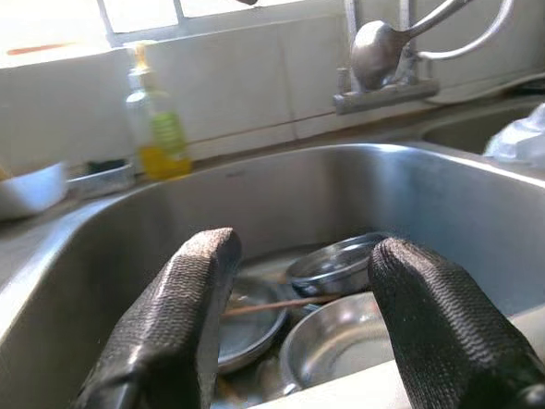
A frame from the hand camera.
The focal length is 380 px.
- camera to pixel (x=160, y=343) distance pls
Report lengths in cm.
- 6.0 centimetres
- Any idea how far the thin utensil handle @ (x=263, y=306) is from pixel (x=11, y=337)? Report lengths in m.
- 0.307 metres
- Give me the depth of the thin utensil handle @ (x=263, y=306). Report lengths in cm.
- 50.5 centimetres
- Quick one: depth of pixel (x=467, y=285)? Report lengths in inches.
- 2.7 inches
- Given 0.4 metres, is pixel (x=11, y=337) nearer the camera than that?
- yep
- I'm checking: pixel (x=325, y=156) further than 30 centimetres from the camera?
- yep
